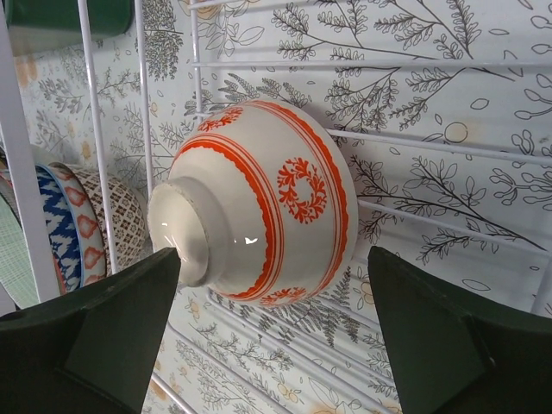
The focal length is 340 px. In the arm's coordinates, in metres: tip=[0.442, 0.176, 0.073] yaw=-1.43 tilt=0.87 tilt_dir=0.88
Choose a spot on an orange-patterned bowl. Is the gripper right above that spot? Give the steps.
Orange-patterned bowl: pixel (255, 207)
Spot straight below the gripper: (273, 254)
Offset right in the picture ≈ 0.001 m
Offset up in the picture ≈ 0.024 m
Picture right, in the arm's axes = (cos(yaw), sin(yaw)) = (cos(-1.43), sin(-1.43)) = (0.140, -0.990)
Picture up, in the arm's axes = (-sin(yaw), cos(yaw)) = (0.990, 0.140)
Move = offset right * picture right + offset up * picture up = 0.001 * (0.140, -0.990) + 0.024 * (0.990, 0.140) = (0.024, 0.002) m
Goal = tip + move = (0.442, 0.176) + (0.024, 0.002) = (0.466, 0.178) m
Length of the move = sqrt(0.024^2 + 0.002^2) = 0.024 m
Lined up (within 0.02 m)? 0.024 >= 0.02, so no
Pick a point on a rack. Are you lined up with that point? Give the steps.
Rack: pixel (12, 116)
Spot straight below the gripper: (273, 254)
Offset right in the picture ≈ -0.108 m
Offset up in the picture ≈ 0.059 m
Picture right, in the arm's axes = (cos(yaw), sin(yaw)) = (cos(-1.43), sin(-1.43)) = (0.140, -0.990)
Picture up, in the arm's axes = (-sin(yaw), cos(yaw)) = (0.990, 0.140)
Move = offset right * picture right + offset up * picture up = -0.108 * (0.140, -0.990) + 0.059 * (0.990, 0.140) = (0.043, 0.115) m
Goal = tip + move = (0.442, 0.176) + (0.043, 0.115) = (0.485, 0.291) m
Length of the move = sqrt(0.043^2 + 0.115^2) = 0.123 m
Lined up (within 0.02 m)? 0.123 >= 0.02, so no
